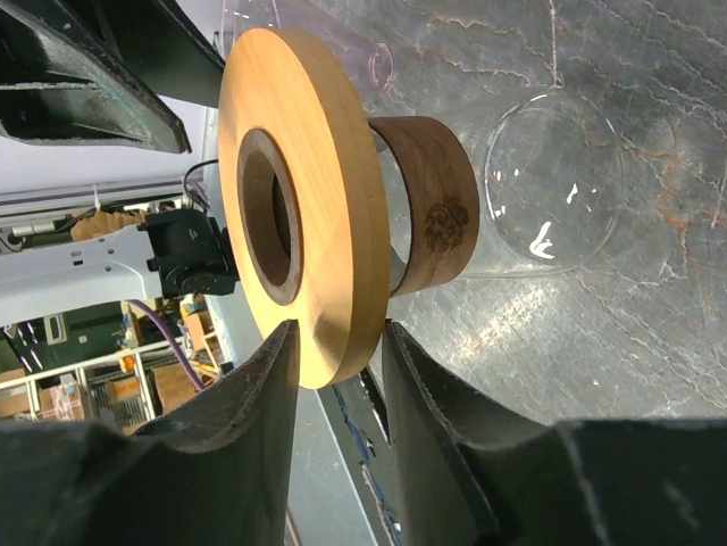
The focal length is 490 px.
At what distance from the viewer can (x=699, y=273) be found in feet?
0.63

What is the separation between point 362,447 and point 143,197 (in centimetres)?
58.4

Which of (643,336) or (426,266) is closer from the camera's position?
(426,266)

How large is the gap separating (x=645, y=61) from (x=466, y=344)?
0.618ft

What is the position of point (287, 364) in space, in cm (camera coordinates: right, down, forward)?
(-1.7, 2.0, 10.7)

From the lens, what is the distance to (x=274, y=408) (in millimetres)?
85

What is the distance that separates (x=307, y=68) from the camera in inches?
4.90

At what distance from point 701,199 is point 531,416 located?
15.2 centimetres

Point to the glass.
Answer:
(549, 181)

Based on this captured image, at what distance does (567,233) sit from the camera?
23.8 cm

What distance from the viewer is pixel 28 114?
19.4 centimetres

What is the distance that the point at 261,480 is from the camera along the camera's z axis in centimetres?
7.3

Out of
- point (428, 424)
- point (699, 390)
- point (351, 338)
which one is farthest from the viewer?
point (699, 390)

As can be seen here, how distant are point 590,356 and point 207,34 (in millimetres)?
642

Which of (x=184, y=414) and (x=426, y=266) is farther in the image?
(x=426, y=266)

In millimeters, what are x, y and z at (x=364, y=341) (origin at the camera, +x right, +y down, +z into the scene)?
(0, 19, 134)

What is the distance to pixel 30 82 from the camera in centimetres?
18.0

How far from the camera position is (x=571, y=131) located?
8.89 inches
